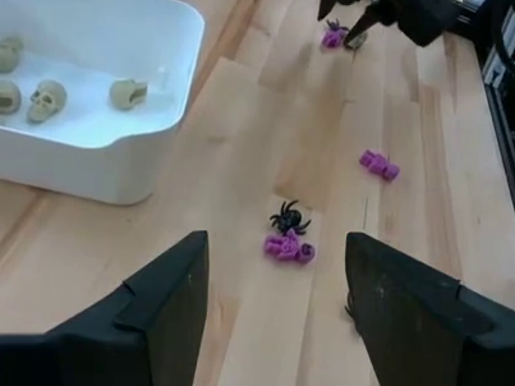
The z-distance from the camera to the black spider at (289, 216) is 11.9 inches.
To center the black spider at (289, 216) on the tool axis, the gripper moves 1.0 inches to the right and 2.9 inches down.
